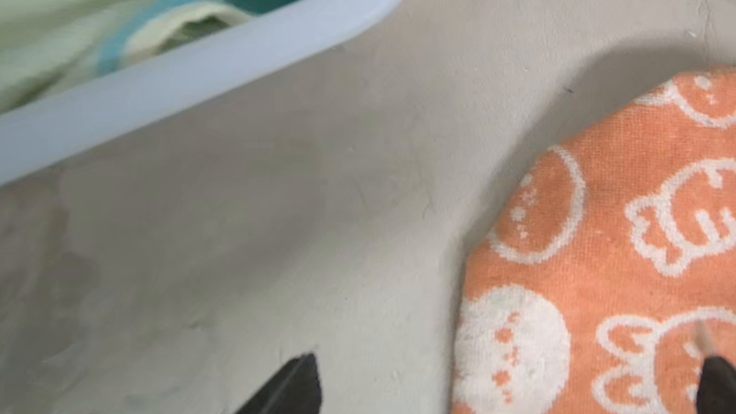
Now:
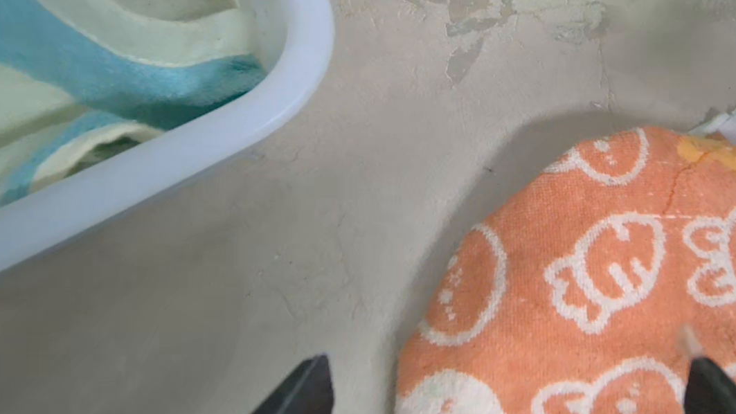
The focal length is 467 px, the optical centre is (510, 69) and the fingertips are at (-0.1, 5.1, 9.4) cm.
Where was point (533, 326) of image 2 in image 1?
[608, 259]
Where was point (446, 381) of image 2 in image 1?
[514, 295]
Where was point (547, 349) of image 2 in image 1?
[620, 283]
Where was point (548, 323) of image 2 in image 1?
[623, 258]
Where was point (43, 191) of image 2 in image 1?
[136, 66]
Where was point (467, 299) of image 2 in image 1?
[541, 221]
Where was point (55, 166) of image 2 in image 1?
[145, 41]
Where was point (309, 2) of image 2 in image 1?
out of view
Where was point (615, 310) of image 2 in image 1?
[697, 257]
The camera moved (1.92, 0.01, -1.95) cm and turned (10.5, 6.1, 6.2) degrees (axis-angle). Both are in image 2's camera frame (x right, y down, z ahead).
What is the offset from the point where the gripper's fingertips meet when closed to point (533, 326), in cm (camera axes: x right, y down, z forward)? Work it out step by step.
In image 1: (608, 259)
Lens distortion: small
Without the rotation = (608, 259) rotated by (-10.5, -6.1, -6.2) degrees = (590, 352)
Shift in x = 590 - 533 = 57 px
Pixels from centre = 590 - 510 = 80 px
Depth = (focal length * move right - pixels from centre * move ahead) / shift = (467 * 1.92 - 80 * (-1.95)) / 57 = (896.64 - (-156)) / 57 = 1052.64 / 57 = 18.5 cm
Right of the camera: about 0.9 cm
Down from the camera: about 9.6 cm
From the fingertips = (right, down, depth) - fingertips = (0.9, 9.6, 18.5) - (-0.1, 5.1, 9.4) = (1.0, 4.5, 9.1) cm
Between the fingers? no
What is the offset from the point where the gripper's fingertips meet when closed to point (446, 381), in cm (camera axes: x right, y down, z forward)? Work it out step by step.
In image 1: (514, 295)
Lens distortion: small
Without the rotation = (514, 295) rotated by (-10.5, -6.1, -6.2) degrees = (494, 414)
Shift in x = 494 - 446 = 48 px
Pixels from centre = 494 - 510 = -16 px
Depth = (focal length * move right - pixels from centre * move ahead) / shift = (467 * 1.92 - (-16) * (-1.95)) / 48 = (896.64 - 31.2) / 48 = 865.44 / 48 = 18.0 cm
Right of the camera: about -2.5 cm
Down from the camera: about 11.3 cm
From the fingertips = (right, down, depth) - fingertips = (-2.5, 11.3, 18.0) - (-0.1, 5.1, 9.4) = (-2.4, 6.2, 8.6) cm
Between the fingers? no
